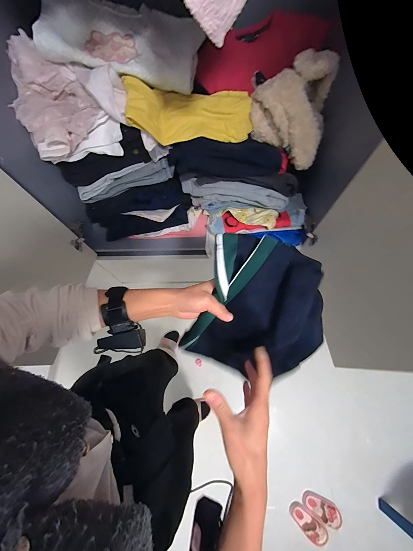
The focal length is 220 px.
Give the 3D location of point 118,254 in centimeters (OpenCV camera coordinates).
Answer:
(-33.9, -8.0, 83.8)

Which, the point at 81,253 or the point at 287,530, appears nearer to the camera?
the point at 81,253

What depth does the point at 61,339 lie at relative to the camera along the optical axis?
0.326 metres

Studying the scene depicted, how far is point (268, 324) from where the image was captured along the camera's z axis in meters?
0.342

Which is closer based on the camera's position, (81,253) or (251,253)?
(251,253)

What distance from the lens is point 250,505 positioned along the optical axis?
0.242 metres

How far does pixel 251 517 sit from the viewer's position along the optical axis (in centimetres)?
23.8

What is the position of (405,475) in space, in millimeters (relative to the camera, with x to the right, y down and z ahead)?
(910, 914, 997)

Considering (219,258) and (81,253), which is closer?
(219,258)

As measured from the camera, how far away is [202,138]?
0.576 metres

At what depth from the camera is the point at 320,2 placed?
586 mm

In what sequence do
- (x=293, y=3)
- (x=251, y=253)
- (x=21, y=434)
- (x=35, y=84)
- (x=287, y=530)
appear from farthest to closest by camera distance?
(x=287, y=530), (x=293, y=3), (x=35, y=84), (x=251, y=253), (x=21, y=434)

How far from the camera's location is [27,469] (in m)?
0.182

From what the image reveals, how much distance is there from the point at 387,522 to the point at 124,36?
1917 millimetres

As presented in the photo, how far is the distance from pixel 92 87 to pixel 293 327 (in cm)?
65.8

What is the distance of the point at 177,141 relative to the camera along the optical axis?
1.879ft

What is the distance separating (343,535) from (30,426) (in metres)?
1.495

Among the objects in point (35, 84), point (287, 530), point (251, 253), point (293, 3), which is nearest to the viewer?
point (251, 253)

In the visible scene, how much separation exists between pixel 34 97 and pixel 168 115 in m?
0.310

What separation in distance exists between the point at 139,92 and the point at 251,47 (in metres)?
0.389

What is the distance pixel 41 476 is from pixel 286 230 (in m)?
0.775

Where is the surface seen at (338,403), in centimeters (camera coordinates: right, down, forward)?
(84.6, 82.1, 139.5)

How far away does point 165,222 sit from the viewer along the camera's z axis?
776 millimetres
